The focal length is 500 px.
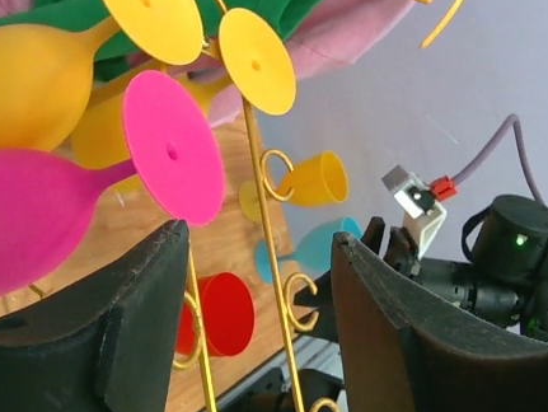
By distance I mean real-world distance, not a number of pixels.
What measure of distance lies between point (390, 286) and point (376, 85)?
32.46 inches

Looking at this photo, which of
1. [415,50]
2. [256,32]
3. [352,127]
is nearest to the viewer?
[256,32]

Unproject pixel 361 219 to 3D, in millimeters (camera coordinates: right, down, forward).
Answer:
(162, 24, 929)

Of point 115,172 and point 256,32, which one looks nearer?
point 115,172

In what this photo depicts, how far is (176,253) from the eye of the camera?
0.427ft

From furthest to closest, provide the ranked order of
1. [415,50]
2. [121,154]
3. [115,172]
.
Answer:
1. [415,50]
2. [121,154]
3. [115,172]

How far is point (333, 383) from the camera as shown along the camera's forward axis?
672mm

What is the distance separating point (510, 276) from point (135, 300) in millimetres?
425

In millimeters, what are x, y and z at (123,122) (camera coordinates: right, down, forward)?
(-60, -33, 195)

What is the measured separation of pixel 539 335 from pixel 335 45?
310mm

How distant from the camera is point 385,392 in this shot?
0.278 ft

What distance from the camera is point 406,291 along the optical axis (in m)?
0.097

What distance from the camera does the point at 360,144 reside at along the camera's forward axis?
0.908 metres

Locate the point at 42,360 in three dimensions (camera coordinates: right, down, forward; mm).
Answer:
(-25, 16, 53)

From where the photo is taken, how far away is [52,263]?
0.257 meters

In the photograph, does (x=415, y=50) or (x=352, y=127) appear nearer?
(x=415, y=50)

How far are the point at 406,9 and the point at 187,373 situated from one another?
50.8 cm

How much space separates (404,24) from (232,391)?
64.8cm

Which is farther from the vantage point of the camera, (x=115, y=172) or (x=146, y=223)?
(x=146, y=223)

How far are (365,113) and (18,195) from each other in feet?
2.424

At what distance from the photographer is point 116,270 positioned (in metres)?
0.104

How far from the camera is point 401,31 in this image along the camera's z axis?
83.9 cm

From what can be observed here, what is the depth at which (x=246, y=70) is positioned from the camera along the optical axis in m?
0.309
